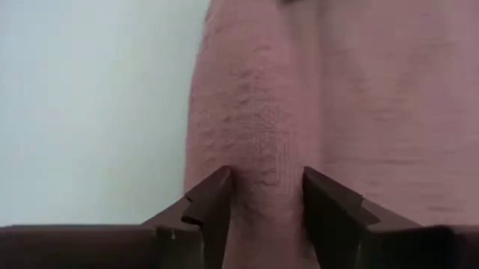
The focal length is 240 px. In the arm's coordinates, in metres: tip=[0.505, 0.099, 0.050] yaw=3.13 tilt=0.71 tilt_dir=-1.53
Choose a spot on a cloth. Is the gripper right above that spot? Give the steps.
Cloth: at (334, 82)
Spot straight below the gripper: (263, 176)
Offset right in the picture ≈ 0.051 m
Offset up in the picture ≈ 0.069 m
Picture right, in the arm's axes = (cos(yaw), sin(yaw)) = (cos(3.13), sin(3.13)) = (-1.000, 0.012)
Picture up, in the arm's axes = (-sin(yaw), cos(yaw)) = (-0.012, -1.000)
Move = offset right * picture right + offset up * picture up = 0.051 * (-1.000, 0.012) + 0.069 * (-0.012, -1.000) = (-0.052, -0.068) m
Target = tip + move = (0.505, 0.099) + (-0.052, -0.068) = (0.453, 0.031) m
Distance to move = sqrt((-0.052)^2 + (-0.068)^2) = 0.086 m
Lined up (within 0.02 m)? 0.086 >= 0.02, so no
